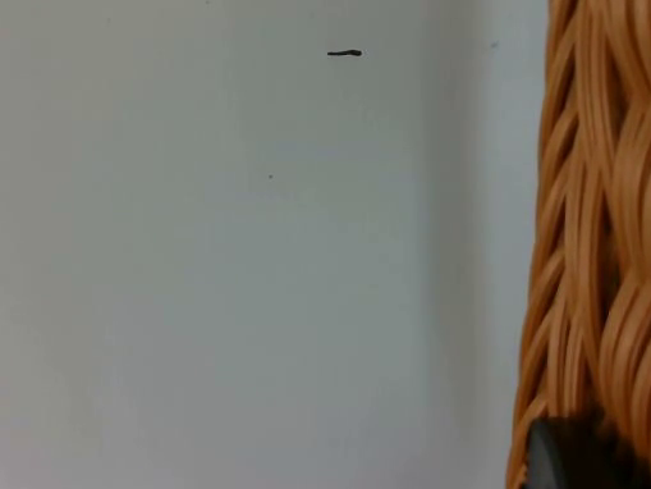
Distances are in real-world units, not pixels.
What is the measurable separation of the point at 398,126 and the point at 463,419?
135mm

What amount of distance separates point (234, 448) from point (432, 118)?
6.25 inches

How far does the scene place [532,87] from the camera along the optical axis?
0.346 m

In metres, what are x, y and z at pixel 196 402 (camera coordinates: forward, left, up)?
(0.308, 0.051, -0.063)

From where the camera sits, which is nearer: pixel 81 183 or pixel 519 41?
pixel 81 183

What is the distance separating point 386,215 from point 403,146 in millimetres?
29

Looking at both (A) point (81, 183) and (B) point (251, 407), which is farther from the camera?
(B) point (251, 407)

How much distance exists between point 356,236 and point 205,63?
92mm

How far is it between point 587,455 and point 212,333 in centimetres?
21.6

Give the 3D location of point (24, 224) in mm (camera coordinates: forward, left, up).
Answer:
(276, 106, 7)

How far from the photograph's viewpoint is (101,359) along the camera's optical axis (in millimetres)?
292

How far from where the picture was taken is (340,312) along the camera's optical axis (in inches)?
12.86

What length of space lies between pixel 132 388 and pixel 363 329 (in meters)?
0.098

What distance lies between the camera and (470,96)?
1.101ft

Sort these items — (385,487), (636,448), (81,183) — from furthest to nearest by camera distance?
(385,487), (81,183), (636,448)

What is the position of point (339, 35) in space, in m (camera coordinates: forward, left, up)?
(0.311, -0.005, 0.082)

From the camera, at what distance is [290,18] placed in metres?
0.303

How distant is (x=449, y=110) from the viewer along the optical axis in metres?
0.333

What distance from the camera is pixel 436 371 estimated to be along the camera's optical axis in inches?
13.68

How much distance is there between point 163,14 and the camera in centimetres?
28.5

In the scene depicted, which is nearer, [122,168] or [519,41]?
[122,168]

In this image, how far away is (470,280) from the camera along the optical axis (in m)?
0.348

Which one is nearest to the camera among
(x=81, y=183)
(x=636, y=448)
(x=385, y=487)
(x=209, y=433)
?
(x=636, y=448)
